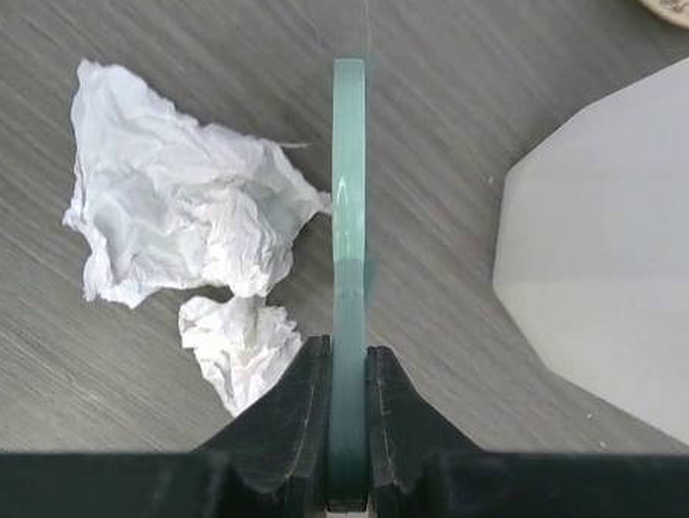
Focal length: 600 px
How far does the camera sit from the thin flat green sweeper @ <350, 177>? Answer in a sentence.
The thin flat green sweeper @ <350, 177> is at a depth of 6.6 in.
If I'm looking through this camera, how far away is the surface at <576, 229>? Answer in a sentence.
The distance between the lens and the surface at <576, 229> is 9.6 in.
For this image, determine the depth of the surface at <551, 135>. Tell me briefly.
The surface at <551, 135> sits 12.9 in from the camera.
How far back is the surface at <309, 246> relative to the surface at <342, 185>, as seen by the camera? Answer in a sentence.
The surface at <309, 246> is farther from the camera than the surface at <342, 185> by 5.0 in.
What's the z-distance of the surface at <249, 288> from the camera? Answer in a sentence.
The surface at <249, 288> appears at a camera distance of 10.2 in.
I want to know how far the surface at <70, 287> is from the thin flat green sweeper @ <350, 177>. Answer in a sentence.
The estimated distance from the thin flat green sweeper @ <350, 177> to the surface at <70, 287> is 6.4 in.
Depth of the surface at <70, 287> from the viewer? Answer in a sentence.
The camera is separated from the surface at <70, 287> by 10.5 in.
